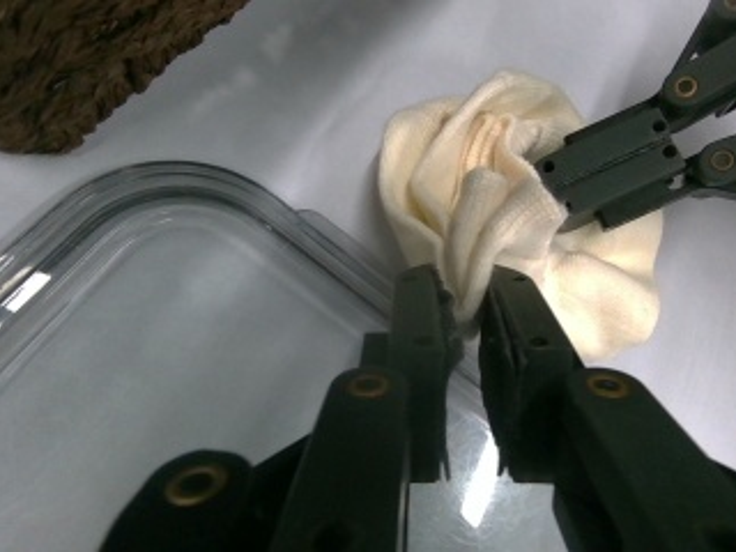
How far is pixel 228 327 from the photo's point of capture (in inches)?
4.40

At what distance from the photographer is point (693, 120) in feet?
0.364

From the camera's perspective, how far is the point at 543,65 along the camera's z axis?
171 millimetres

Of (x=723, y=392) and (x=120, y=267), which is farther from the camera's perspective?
(x=723, y=392)

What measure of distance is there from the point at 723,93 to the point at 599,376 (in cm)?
9.0

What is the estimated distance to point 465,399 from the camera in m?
0.129

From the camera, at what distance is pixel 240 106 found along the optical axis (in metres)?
0.125

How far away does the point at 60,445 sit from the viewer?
0.317ft

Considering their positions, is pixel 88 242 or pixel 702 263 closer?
pixel 88 242

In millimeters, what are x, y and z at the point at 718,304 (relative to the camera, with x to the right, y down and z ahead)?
(136, 11, 181)

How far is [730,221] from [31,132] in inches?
9.23

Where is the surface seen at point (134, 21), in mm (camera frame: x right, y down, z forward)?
(-43, -47, 95)

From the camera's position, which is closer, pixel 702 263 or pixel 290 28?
pixel 290 28

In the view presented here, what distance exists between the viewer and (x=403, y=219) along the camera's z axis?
0.333 ft

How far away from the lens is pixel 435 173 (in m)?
0.100

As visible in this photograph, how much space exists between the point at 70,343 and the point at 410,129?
0.079 m

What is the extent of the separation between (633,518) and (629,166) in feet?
0.251

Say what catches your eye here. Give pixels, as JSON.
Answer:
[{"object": "clear tray", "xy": [155, 286]}]
